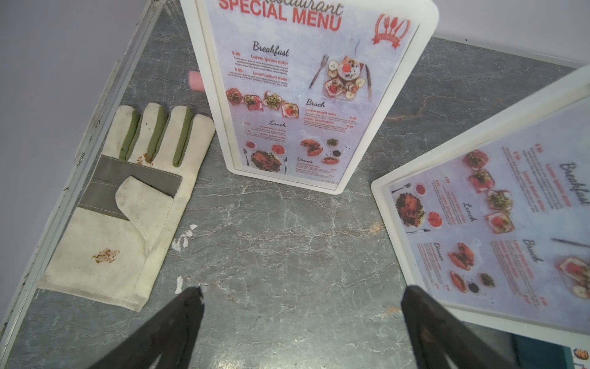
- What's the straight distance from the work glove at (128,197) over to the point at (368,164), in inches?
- approx 13.7 in
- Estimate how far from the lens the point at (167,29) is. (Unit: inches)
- Looks like 14.4 in.
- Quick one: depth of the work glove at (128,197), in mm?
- 281 mm from the camera.
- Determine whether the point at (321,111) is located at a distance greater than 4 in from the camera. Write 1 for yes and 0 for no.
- 1
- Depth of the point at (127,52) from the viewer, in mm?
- Somewhere near 349 mm.
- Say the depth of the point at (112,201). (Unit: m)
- Somewhere near 0.280 m.
